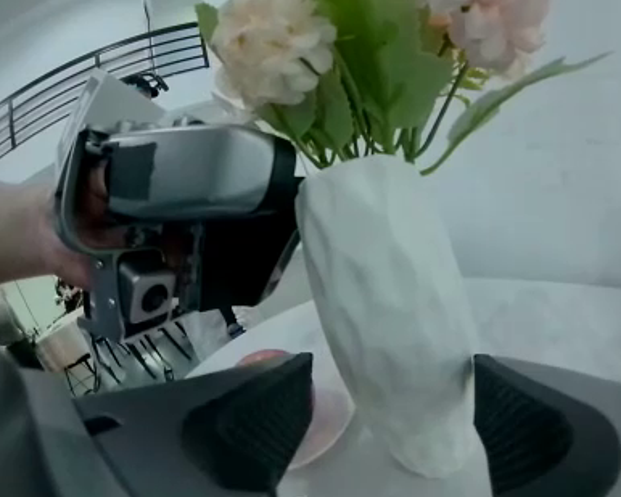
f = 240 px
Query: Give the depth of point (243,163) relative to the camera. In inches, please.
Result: Approx. 2.8 in.
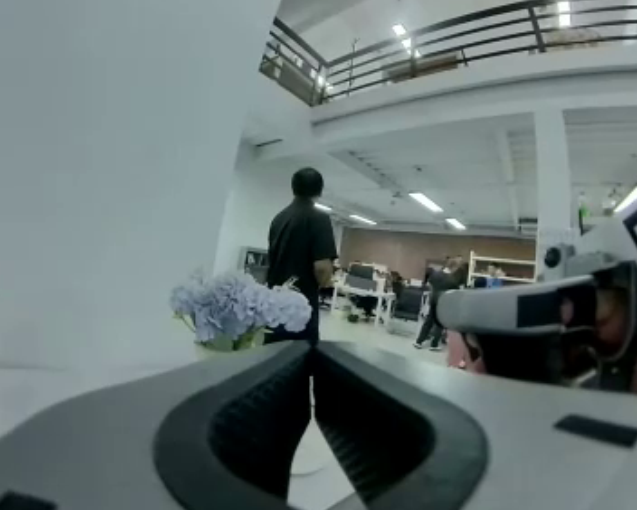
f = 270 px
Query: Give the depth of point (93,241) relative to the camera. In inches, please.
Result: Approx. 19.9 in.
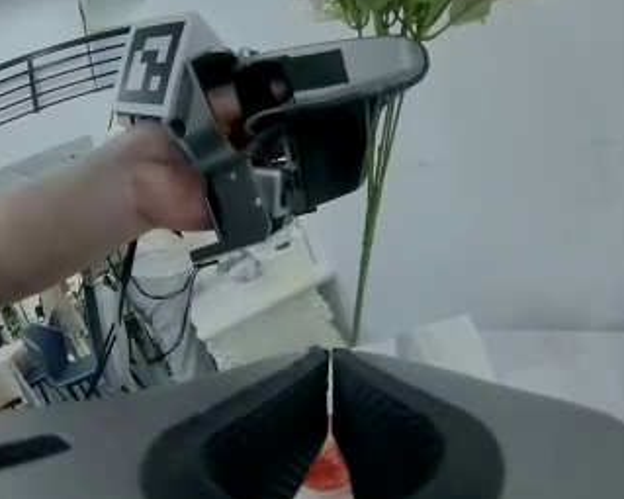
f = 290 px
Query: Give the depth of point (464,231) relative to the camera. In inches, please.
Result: Approx. 18.4 in.
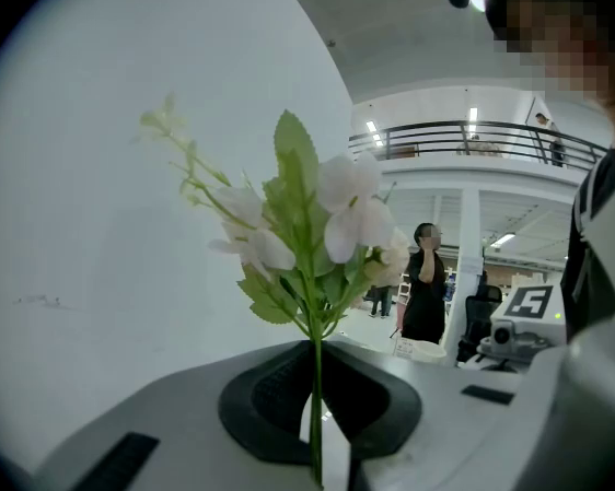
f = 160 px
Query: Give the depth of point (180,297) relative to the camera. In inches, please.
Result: Approx. 10.4 in.
